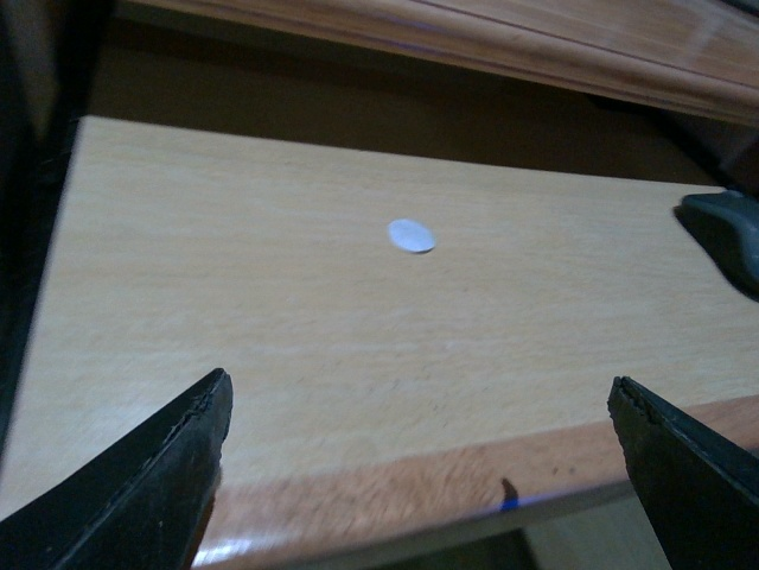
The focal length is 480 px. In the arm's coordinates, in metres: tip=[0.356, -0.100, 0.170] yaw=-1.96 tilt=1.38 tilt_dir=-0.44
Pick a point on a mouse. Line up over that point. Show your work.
Mouse: pixel (720, 220)
Going straight down, the gripper lands at: (365, 479)
Gap right in the image: about 0.249 m
Gap up in the image: about 0.220 m
Image right, in the arm's axes = (cos(yaw), sin(yaw)) = (cos(-1.96), sin(-1.96)) = (-0.379, -0.925)
Image up, in the arm's axes = (-sin(yaw), cos(yaw)) = (0.925, -0.379)
Move = gap right * image right + gap up * image up = 0.249 * (-0.379, -0.925) + 0.220 * (0.925, -0.379) = (0.109, -0.314) m
Goal = tip + move = (0.356, -0.100) + (0.109, -0.314) = (0.465, -0.414) m
Distance to move = sqrt(0.109^2 + (-0.314)^2) = 0.332 m
Lined up to begin with (within 0.02 m)? 0.332 >= 0.02, so no
